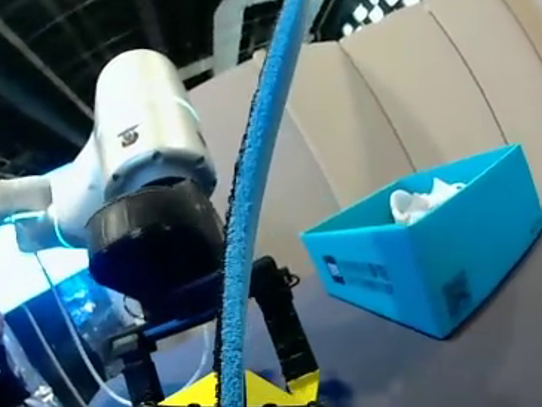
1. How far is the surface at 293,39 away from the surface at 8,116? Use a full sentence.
As the crow flies, the surface at 293,39 to the surface at 8,116 is 19.6 ft.
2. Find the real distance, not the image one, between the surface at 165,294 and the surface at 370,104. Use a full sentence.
The surface at 165,294 and the surface at 370,104 are 7.2 ft apart.
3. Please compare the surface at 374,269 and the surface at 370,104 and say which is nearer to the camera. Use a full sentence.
Comparing the surface at 374,269 and the surface at 370,104, the smaller distance from the camera belongs to the surface at 374,269.
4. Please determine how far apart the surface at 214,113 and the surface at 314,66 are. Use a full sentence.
As the crow flies, the surface at 214,113 to the surface at 314,66 is 2.5 ft.
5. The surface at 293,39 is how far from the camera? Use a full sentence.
The distance between the lens and the surface at 293,39 is 0.3 ft.
